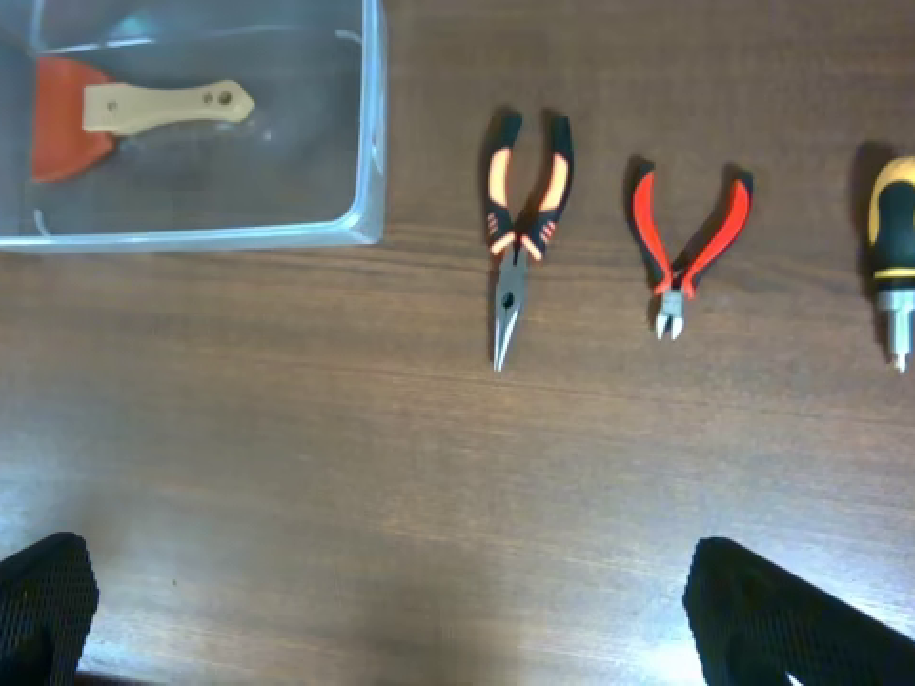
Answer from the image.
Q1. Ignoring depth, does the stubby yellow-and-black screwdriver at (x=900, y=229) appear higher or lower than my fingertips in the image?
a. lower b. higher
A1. b

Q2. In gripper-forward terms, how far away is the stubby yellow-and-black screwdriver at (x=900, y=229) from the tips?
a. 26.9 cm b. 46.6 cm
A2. a

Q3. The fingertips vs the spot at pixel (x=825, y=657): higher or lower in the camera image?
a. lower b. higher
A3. b

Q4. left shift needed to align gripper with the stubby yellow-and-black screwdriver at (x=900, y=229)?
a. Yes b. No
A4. b

